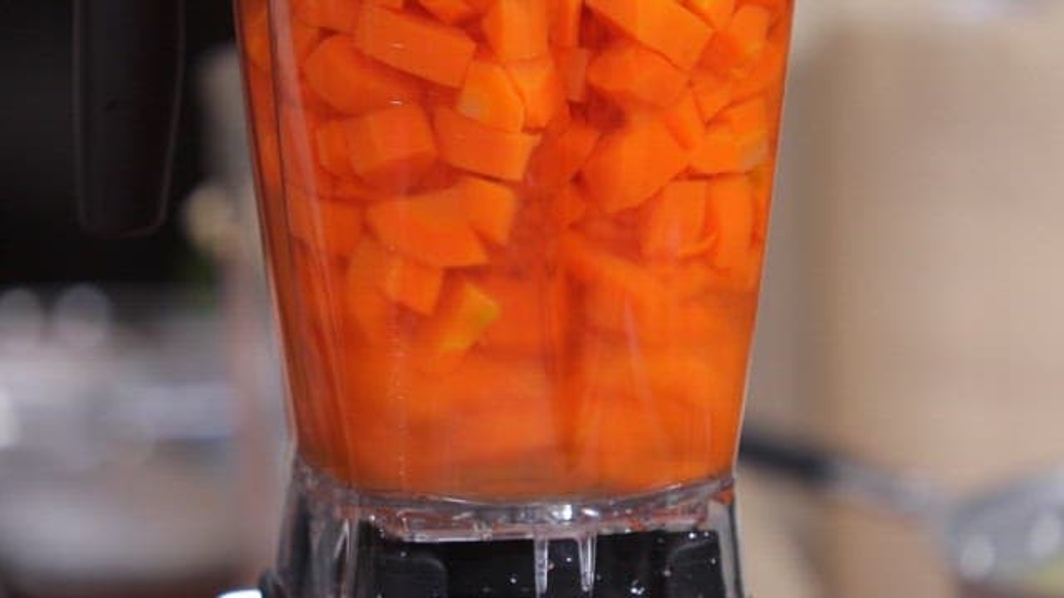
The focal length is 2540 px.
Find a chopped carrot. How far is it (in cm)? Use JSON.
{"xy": [426, 231], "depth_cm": 53.7}
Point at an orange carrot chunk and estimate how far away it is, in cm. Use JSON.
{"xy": [354, 78], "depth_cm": 53.7}
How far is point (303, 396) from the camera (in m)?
0.58
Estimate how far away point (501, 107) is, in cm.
52.5
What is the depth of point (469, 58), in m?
0.52
